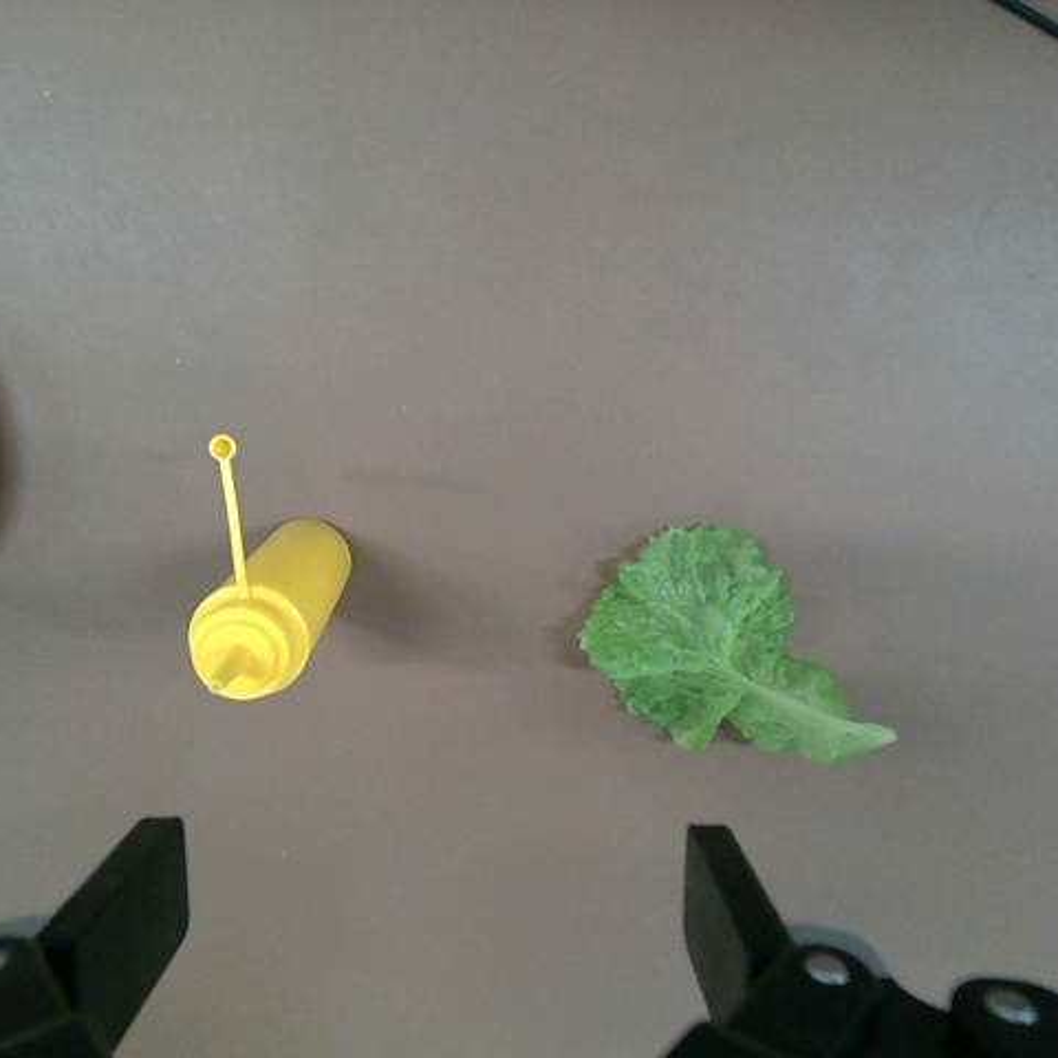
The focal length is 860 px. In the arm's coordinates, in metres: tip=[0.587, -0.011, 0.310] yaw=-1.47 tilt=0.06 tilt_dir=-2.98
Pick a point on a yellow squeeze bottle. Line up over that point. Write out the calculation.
Yellow squeeze bottle: pixel (256, 629)
Spot straight below the gripper: (471, 542)
Offset right in the picture ≈ -0.079 m
Offset up in the picture ≈ -0.004 m
Picture right, in the arm's axes = (cos(yaw), sin(yaw)) = (cos(-1.47), sin(-1.47)) = (0.101, -0.995)
Picture up, in the arm's axes = (-sin(yaw), cos(yaw)) = (0.995, 0.101)
Move = offset right · picture right + offset up · picture up = -0.079 · (0.101, -0.995) + (-0.004) · (0.995, 0.101) = (-0.012, 0.078) m
Goal = tip + move = (0.587, -0.011) + (-0.012, 0.078) = (0.575, 0.067) m
Distance to move = √((-0.012)² + 0.078²) = 0.079 m
Lined up before the move (within 0.02 m)? 0.079 ≥ 0.02, so no
